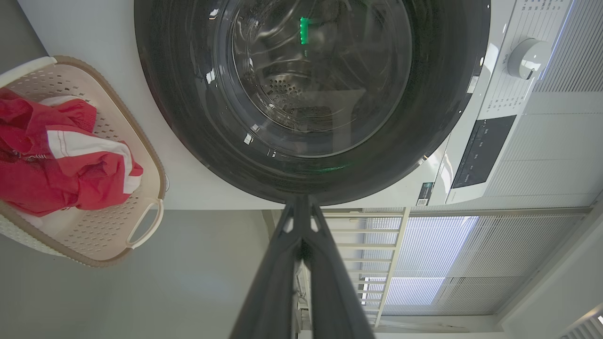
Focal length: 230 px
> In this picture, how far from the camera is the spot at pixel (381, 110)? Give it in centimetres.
42.8
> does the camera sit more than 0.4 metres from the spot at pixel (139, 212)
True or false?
True
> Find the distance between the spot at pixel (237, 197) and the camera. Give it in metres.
0.506
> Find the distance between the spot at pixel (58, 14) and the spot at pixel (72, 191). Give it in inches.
12.2
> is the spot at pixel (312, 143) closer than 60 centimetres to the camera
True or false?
True
